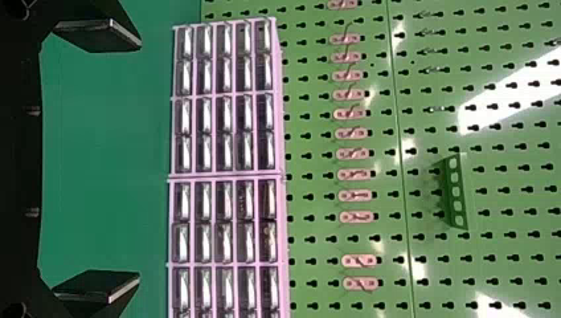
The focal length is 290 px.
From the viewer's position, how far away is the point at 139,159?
0.468m

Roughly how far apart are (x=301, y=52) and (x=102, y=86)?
48.8 cm

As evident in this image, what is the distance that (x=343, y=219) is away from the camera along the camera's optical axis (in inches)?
26.20

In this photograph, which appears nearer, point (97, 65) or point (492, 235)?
point (97, 65)

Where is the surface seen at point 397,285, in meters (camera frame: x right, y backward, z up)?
(0.259, -0.635, -0.277)

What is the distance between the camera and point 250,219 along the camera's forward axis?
0.535m

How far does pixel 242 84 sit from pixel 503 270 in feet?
2.267

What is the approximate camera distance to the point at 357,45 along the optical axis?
0.722m

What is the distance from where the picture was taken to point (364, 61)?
0.714 meters

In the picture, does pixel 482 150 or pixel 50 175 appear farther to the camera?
pixel 482 150

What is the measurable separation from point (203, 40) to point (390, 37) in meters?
0.460

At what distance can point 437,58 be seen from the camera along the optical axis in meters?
0.698

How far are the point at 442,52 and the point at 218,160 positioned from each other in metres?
0.614

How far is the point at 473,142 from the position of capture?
2.177 ft

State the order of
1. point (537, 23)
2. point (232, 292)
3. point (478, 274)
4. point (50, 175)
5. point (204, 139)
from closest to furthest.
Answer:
point (50, 175)
point (232, 292)
point (204, 139)
point (478, 274)
point (537, 23)

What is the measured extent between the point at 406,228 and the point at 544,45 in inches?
21.77

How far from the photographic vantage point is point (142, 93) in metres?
0.483

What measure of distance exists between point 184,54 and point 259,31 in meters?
0.163

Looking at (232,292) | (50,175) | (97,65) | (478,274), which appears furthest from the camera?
(478,274)

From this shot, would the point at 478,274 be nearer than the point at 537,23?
Yes

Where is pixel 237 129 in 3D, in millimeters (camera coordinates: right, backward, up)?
(-87, -565, 64)

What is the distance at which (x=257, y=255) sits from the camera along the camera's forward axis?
0.526m

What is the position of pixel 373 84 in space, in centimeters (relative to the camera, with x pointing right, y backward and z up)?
(22.7, -70.4, 19.2)
